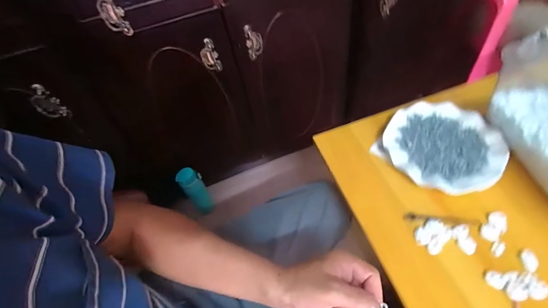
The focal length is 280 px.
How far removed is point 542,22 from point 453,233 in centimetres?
77.7

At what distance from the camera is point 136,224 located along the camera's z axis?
0.366 m

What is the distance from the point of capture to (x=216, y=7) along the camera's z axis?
619 millimetres

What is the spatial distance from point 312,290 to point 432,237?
0.211m

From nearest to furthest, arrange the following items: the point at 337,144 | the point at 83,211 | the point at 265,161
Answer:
the point at 83,211 < the point at 337,144 < the point at 265,161

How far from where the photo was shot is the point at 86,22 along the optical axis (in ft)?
1.754

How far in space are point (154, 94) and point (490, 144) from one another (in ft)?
2.284

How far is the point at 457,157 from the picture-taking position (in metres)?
0.448

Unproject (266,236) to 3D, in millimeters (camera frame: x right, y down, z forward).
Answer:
(-11, 146, 499)

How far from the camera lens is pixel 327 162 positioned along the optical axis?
517 millimetres

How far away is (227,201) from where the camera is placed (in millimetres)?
1054

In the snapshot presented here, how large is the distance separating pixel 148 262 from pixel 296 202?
0.839 feet

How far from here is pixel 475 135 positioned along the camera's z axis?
1.544ft

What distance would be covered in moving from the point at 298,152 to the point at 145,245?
2.677ft

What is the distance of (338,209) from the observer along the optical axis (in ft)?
1.636

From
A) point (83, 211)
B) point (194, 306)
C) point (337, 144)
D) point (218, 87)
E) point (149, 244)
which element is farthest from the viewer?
point (218, 87)

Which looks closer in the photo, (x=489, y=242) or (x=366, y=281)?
(x=366, y=281)

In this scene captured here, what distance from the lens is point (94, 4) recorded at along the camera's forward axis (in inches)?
20.40

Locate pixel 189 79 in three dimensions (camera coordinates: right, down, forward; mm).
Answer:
(-206, -182, 694)

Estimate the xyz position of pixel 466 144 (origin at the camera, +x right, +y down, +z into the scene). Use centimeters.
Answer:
(32.9, -1.6, 46.0)

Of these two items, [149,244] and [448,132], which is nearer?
[149,244]

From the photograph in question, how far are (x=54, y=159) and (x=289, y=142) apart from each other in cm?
88.3

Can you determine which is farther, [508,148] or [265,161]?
[265,161]
